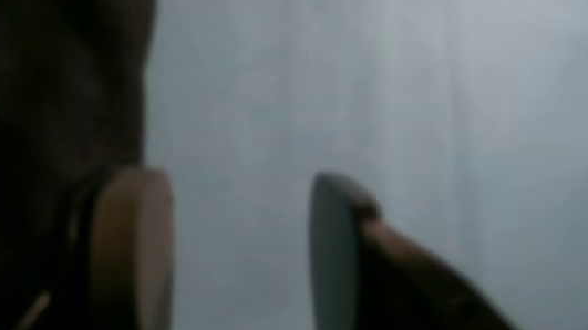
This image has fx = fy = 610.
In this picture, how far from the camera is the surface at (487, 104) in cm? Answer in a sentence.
The distance from the camera to the surface at (487, 104) comes out to 40.6 centimeters.
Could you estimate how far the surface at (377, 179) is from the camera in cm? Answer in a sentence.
By my estimate, the surface at (377, 179) is 32.9 centimeters from the camera.
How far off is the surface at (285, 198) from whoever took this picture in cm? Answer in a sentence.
The camera is separated from the surface at (285, 198) by 28.8 centimeters.
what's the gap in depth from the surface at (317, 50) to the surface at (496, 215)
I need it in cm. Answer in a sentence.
Relative to the surface at (317, 50), the surface at (496, 215) is further back by 5.4 centimeters.
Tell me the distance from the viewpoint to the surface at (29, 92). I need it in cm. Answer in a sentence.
The depth at the surface at (29, 92) is 21.9 centimeters.
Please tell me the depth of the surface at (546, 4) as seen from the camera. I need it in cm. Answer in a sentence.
The surface at (546, 4) has a depth from the camera of 48.1 centimeters.
